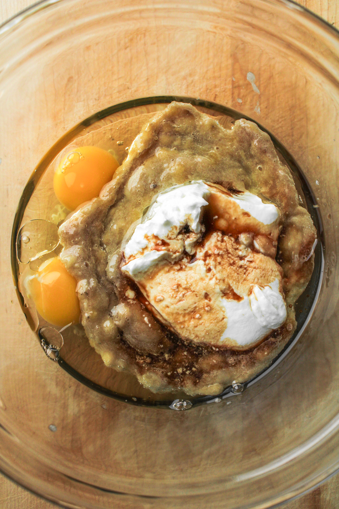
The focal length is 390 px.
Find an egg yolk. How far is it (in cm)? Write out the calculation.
Position in the image: (55, 293)
Opposite edges: (43, 262), (66, 324)
Span in pixels = √((66 - 43)² + (324 - 262)²) = 66 px
Real span ≈ 3.6 cm
Depth = focal length · real span / span in pixels = 390 · 3.6 / 66 = 21.3 cm
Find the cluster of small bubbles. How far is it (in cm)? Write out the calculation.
Position in the image: (51, 342)
Opposite edges: (46, 327), (56, 361)
Span in pixels = √((56 - 46)² + (361 - 327)²) = 35 px
Real span ≈ 2.2 cm
Depth = focal length · real span / span in pixels = 390 · 2.2 / 35 = 24.5 cm
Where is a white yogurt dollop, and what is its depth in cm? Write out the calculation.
Position in the image: (190, 214)
Opposite edges: (152, 205), (277, 327)
Span in pixels = √((277 - 152)² + (327 - 205)²) = 175 px
Real span ≈ 8.6 cm
Depth = focal length · real span / span in pixels = 390 · 8.6 / 175 = 19.2 cm
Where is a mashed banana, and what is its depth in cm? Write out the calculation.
Position in the image: (144, 318)
Opposite edges: (154, 391), (221, 127)
Span in pixels = √((221 - 154)² + (391 - 127)²) = 272 px
Real span ≈ 14.8 cm
Depth = focal length · real span / span in pixels = 390 · 14.8 / 272 = 21.2 cm
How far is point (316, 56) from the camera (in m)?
0.238
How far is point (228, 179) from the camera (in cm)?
21.5
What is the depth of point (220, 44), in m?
0.242
